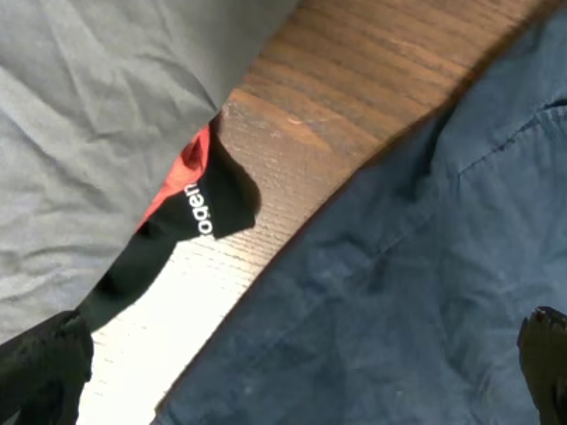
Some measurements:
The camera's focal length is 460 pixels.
> hand lined up w/ the black garment at pixel <211, 211> to within 3.8 centimetres? True or false?
false
> Is the black garment at pixel <211, 211> beyond where the jaws end up after a 20 centimetres advance along their pointing direction? True or false?
false
> Is the gripper currently to the right of the grey garment at pixel <61, 35>, so that it must move left? True or false?
true
> Can you tell how far the grey garment at pixel <61, 35> is from the camera? [centimetres] Tell me briefly.
About 20.2 centimetres from the camera.
